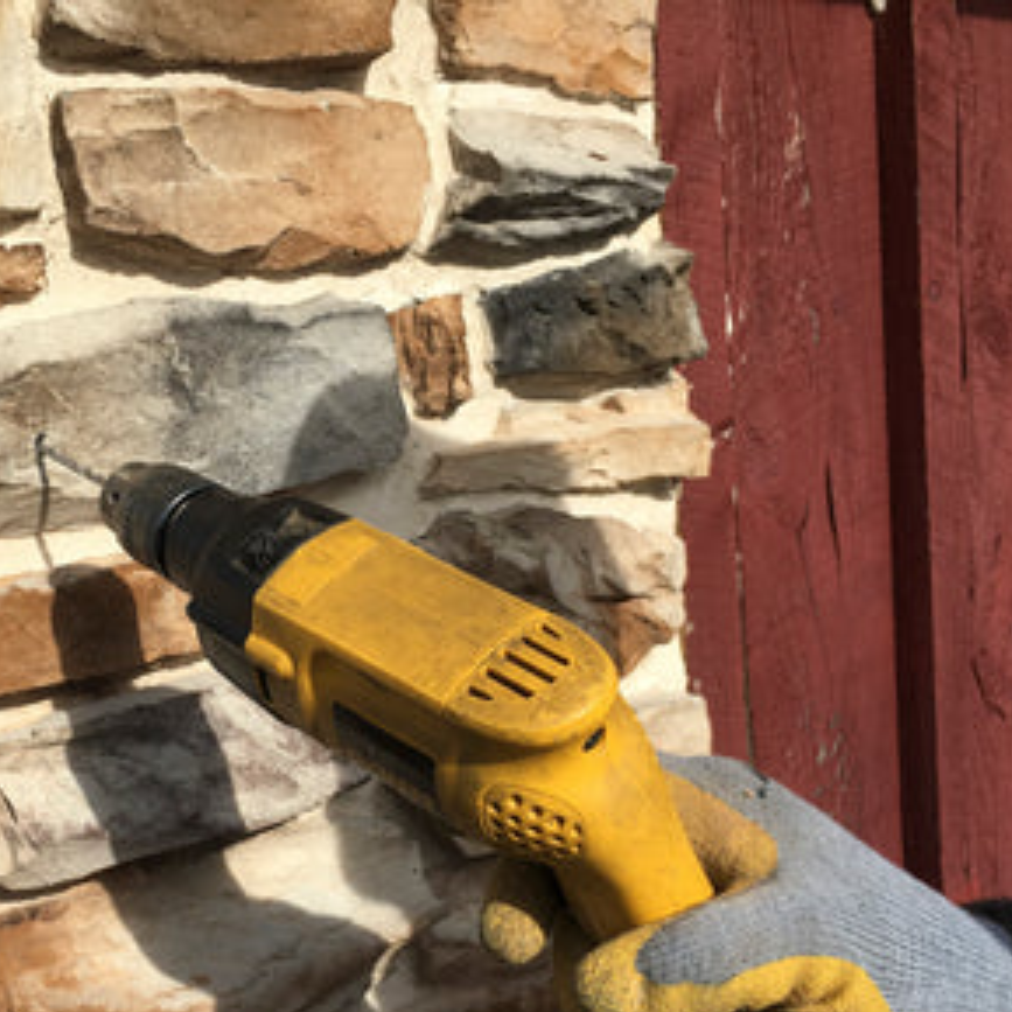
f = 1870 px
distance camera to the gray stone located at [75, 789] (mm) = 667
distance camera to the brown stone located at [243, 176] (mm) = 682
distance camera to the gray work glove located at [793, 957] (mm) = 618
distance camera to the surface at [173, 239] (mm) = 671
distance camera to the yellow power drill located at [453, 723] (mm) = 584
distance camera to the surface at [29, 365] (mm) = 645
